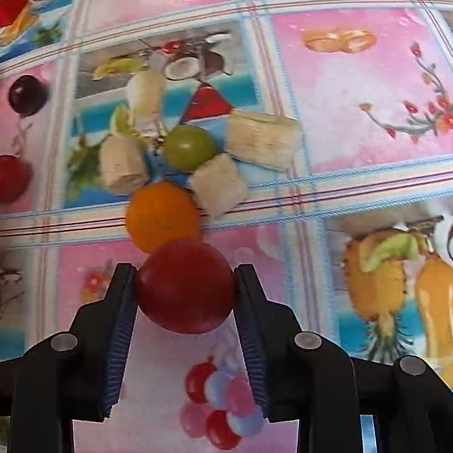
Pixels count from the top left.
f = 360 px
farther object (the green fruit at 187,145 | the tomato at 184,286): The green fruit
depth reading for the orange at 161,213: 16.2 centimetres
